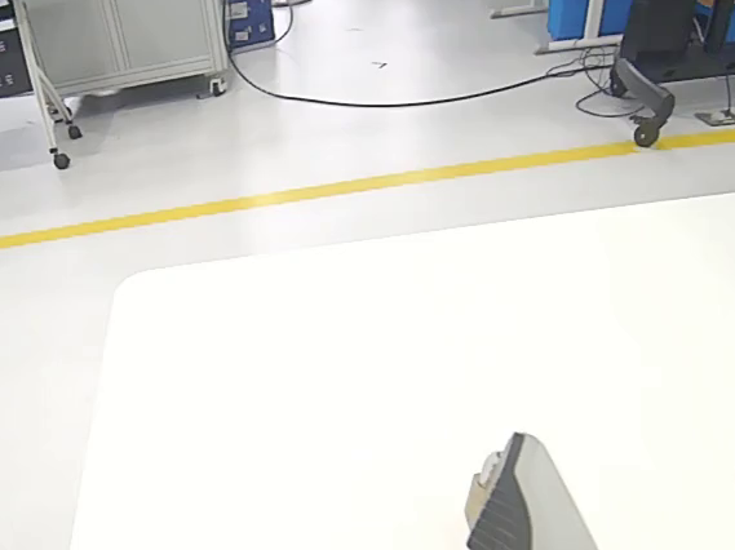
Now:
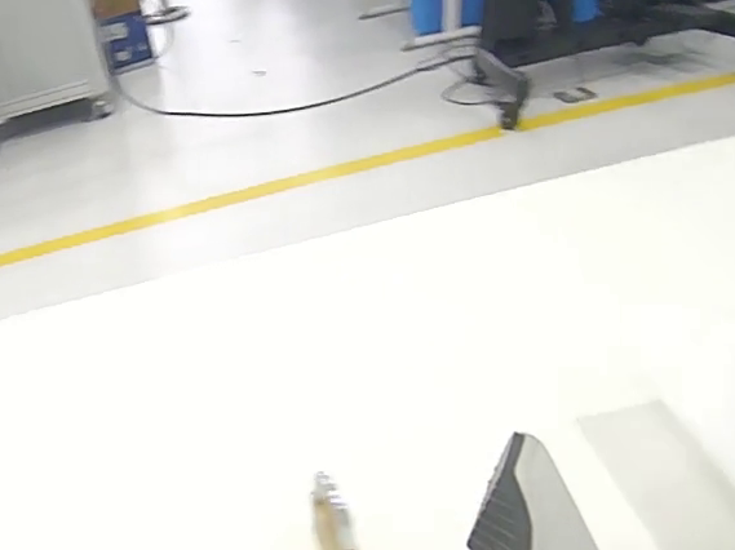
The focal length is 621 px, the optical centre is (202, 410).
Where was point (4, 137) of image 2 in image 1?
[117, 106]
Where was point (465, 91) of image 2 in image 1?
[600, 101]
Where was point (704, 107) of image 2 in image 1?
out of view
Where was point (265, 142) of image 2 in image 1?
[380, 135]
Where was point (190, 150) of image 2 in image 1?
[301, 136]
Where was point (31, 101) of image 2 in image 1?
[148, 73]
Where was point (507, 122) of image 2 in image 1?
[642, 138]
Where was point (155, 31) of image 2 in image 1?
[279, 13]
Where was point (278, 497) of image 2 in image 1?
[427, 478]
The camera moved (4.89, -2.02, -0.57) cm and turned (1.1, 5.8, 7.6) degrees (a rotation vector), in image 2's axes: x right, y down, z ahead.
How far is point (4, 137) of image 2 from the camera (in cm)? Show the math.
In image 1: (117, 106)
Lens distortion: small
With the camera's turn undone = (117, 106) rotated by (-1.1, -5.8, -7.6) degrees = (13, 132)
Disparity in x = 13 − 4 = 9 px, too small to triangulate
Depth by eye ≈ 300.4 cm
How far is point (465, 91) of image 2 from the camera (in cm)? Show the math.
In image 1: (600, 101)
Lens distortion: too large to triangulate
Depth by eye ≈ 237.2 cm
